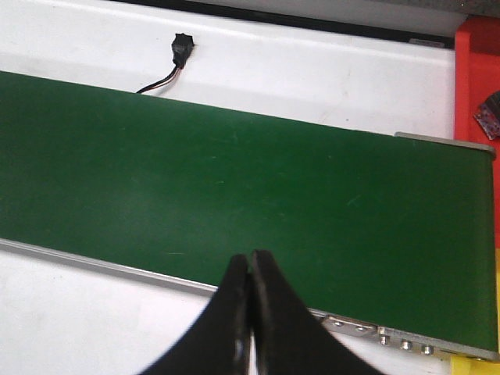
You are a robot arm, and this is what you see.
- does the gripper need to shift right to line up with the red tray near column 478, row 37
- yes
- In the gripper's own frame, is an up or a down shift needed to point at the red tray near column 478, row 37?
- up
